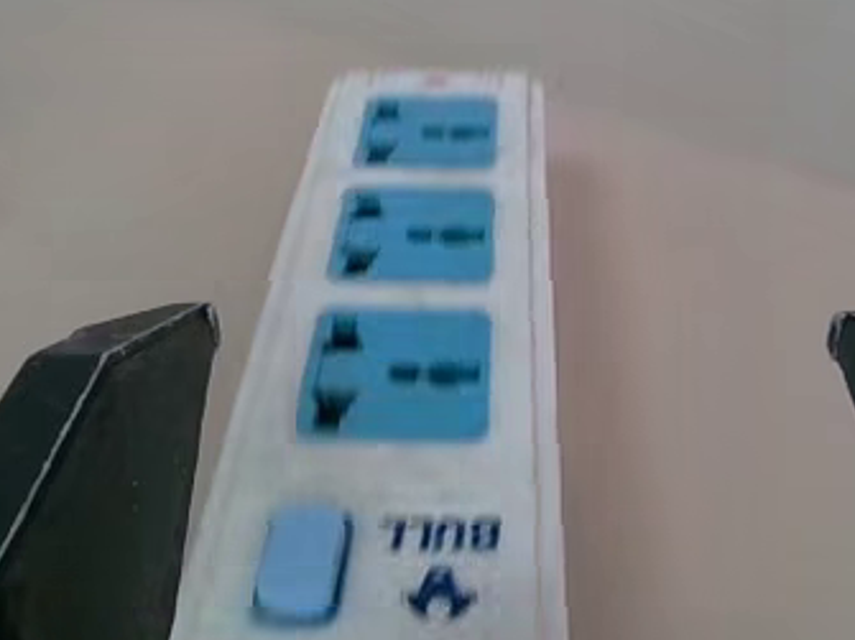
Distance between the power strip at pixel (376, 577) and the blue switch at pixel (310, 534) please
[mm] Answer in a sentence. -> From the power strip at pixel (376, 577) to the blue switch at pixel (310, 534) it is 13 millimeters.
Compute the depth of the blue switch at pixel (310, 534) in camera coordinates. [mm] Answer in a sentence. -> From where the picture was taken, the blue switch at pixel (310, 534) is about 155 millimeters away.
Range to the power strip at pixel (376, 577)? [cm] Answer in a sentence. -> The camera is separated from the power strip at pixel (376, 577) by 15 centimeters.
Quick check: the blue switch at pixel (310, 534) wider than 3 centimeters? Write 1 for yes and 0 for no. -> 0
